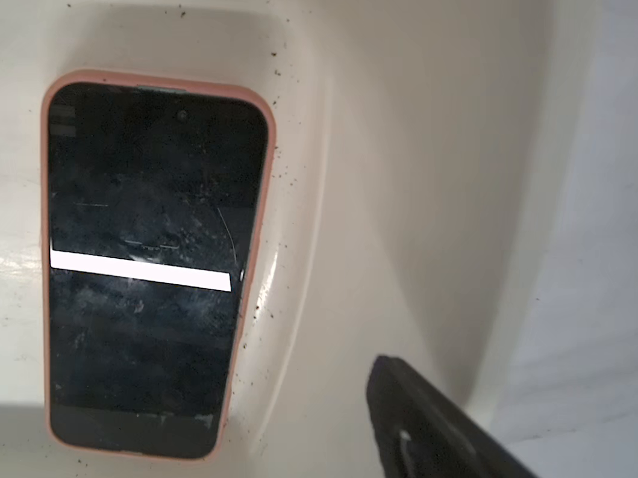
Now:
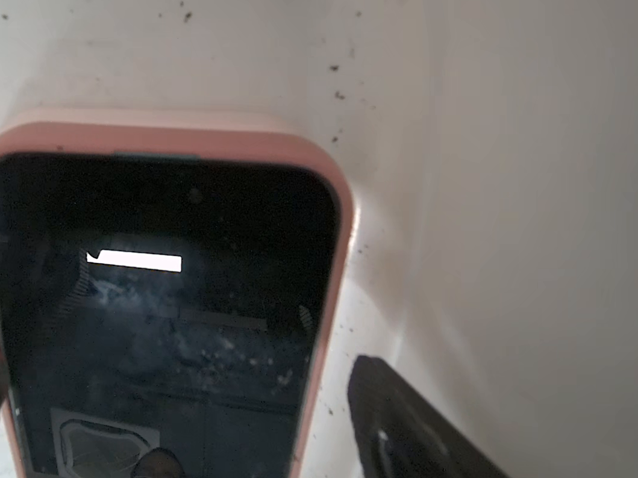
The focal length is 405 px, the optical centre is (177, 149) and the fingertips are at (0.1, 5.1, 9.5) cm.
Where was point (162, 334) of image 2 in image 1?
[156, 214]
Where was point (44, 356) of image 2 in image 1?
[74, 232]
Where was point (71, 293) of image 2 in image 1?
[98, 183]
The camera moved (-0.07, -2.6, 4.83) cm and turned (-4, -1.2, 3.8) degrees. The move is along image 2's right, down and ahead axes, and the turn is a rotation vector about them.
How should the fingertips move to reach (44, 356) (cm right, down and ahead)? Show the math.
Match in image 1: (74, 232)
Lens distortion: small
Corrected for the turn = (74, 232) rotated by (4, 1.2, -3.8) degrees = (89, 209)
Parallax in y = 209 - 356 = -147 px
Pixels from centre = 209 - 149 = 60 px
Depth = (focal length * move down - pixels from centre * move ahead) / parallax = (405 * (-2.6) - 60 * 4.83) / (-147) = (-1053 - 289.8) / (-147) = -1342.8 / (-147) = 9.1 cm
Right of the camera ~ -3.0 cm
Down from the camera ~ 4.4 cm
Offset = (right, down, depth) - fingertips = (-3.0, 4.4, 9.1) - (0.1, 5.1, 9.5) = (-3.1, -0.7, -0.4) cm
If I closed now, would that point be between the fingertips? maybe
